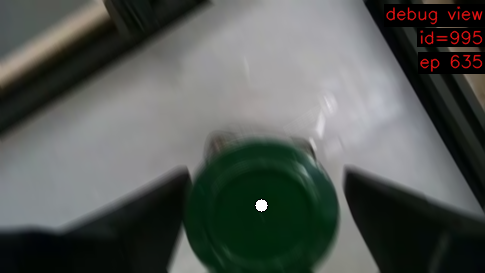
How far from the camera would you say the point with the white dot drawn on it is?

71 millimeters.

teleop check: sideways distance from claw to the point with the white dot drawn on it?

Left: 6 millimeters.

